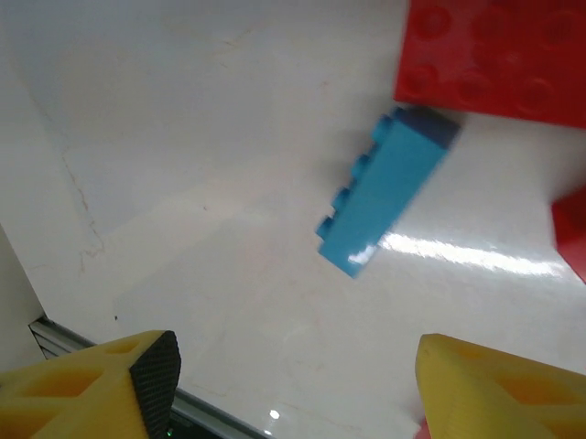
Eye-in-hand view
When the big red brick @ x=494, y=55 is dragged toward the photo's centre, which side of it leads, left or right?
Left.
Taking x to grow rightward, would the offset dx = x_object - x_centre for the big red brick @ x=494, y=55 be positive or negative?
Positive.
